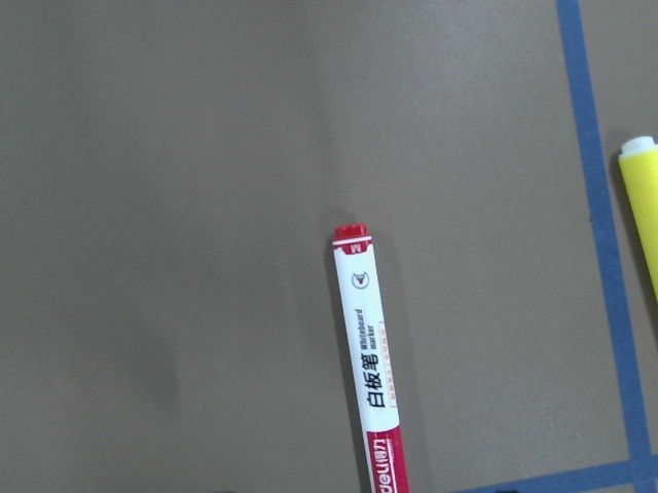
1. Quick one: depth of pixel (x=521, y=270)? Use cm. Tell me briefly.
20.0cm from the camera.
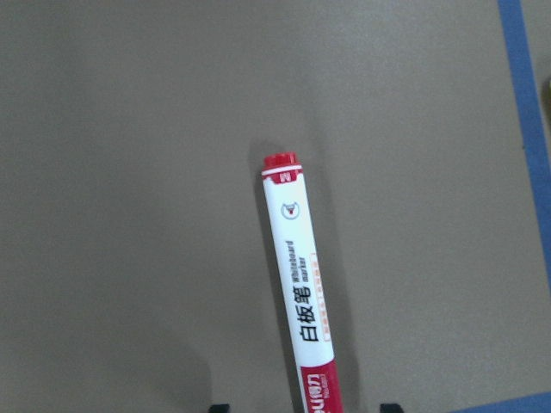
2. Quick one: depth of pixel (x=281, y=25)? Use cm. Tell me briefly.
16.1cm from the camera.
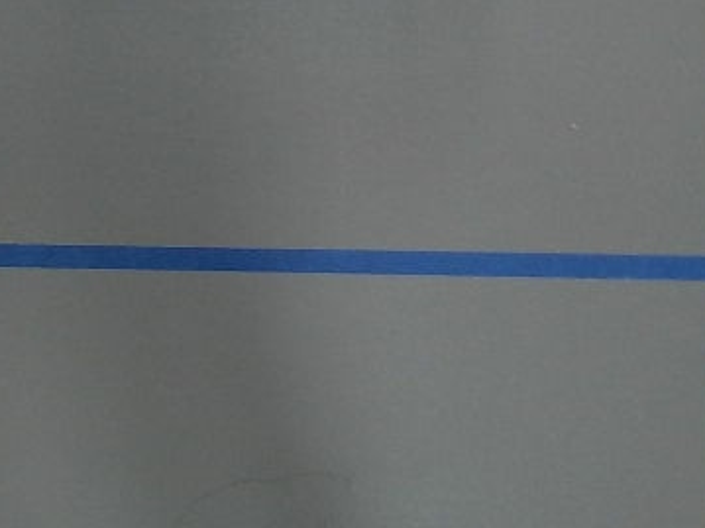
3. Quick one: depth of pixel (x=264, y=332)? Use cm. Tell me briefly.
38.0cm from the camera.
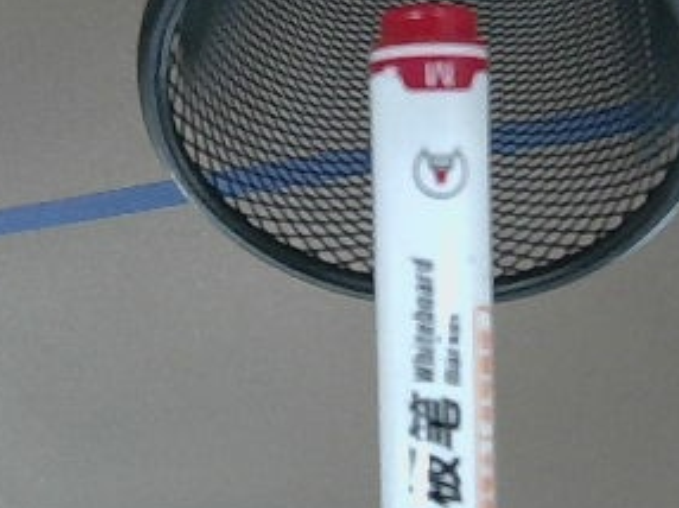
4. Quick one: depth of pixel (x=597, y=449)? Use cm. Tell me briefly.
40.7cm from the camera.
